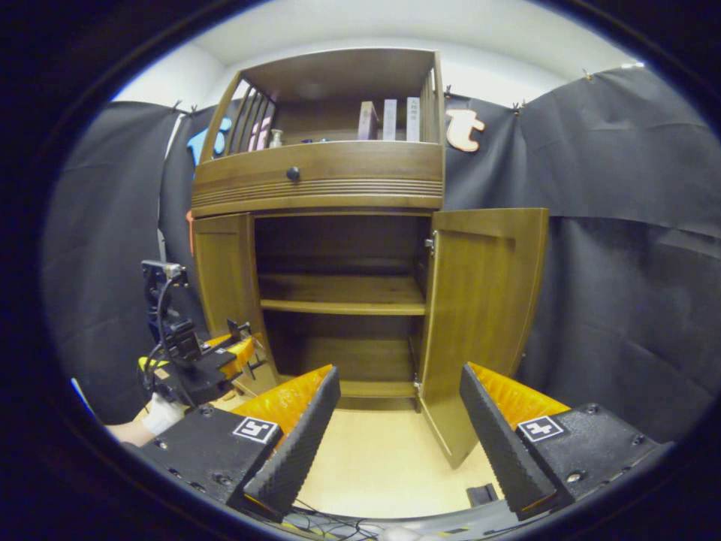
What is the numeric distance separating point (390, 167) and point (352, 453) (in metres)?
0.722

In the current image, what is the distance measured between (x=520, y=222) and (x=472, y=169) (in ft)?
3.084

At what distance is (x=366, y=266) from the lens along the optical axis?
0.835 metres

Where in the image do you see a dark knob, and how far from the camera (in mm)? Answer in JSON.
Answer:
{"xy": [294, 174], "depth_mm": 412}

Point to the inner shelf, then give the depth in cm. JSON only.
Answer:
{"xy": [344, 297], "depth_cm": 57.1}

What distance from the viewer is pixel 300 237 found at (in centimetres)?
82.3

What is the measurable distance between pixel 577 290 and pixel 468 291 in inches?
26.91

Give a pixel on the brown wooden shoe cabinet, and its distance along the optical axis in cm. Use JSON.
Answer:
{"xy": [354, 176], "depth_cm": 41.8}

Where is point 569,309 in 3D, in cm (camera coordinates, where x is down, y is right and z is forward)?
(16.3, 75.7, 62.0)

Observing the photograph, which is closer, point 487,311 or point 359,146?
point 487,311

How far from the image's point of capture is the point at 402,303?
0.527m

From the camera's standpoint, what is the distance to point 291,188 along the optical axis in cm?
43.1

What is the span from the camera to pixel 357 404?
62.0cm

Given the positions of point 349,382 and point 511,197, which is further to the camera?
point 511,197

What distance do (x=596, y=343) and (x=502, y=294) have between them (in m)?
0.697

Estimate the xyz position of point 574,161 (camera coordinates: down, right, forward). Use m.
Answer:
(-0.465, 0.737, 0.507)

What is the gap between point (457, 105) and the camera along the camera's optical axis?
84.1 cm

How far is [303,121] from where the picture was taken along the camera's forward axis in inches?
29.22

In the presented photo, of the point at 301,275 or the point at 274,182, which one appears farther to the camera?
the point at 301,275

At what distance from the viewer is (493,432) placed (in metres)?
0.069
